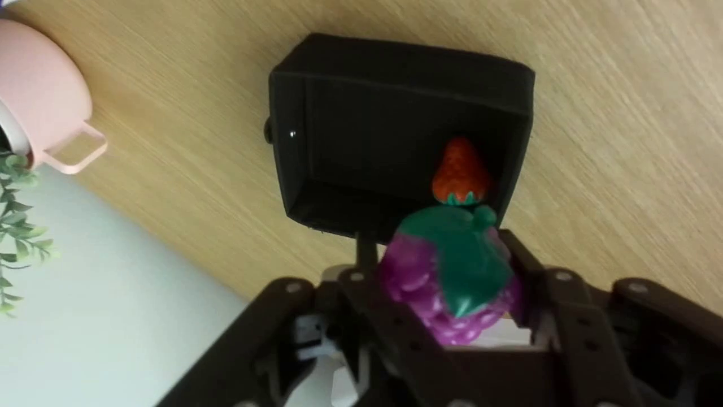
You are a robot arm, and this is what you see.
* **distance camera to point (x=112, y=182):** 51.6cm.
* **closer: point (x=512, y=89) or point (x=397, y=213):** Point (x=512, y=89).
* **nearer item, the red strawberry vs point (x=485, y=242):** Point (x=485, y=242).
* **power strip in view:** No.
